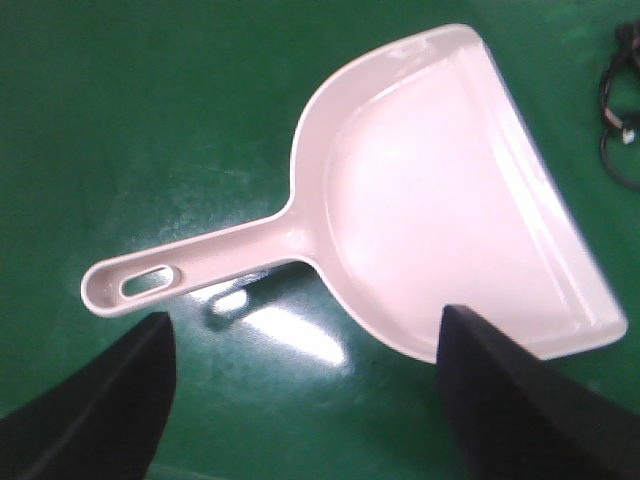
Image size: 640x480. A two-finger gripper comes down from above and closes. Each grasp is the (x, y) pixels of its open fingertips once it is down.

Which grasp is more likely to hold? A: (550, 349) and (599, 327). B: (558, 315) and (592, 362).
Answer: B

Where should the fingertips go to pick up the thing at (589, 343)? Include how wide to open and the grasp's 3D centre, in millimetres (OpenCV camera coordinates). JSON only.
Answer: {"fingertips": [[560, 307], [602, 365]], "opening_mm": 40, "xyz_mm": [170, 73, 307]}

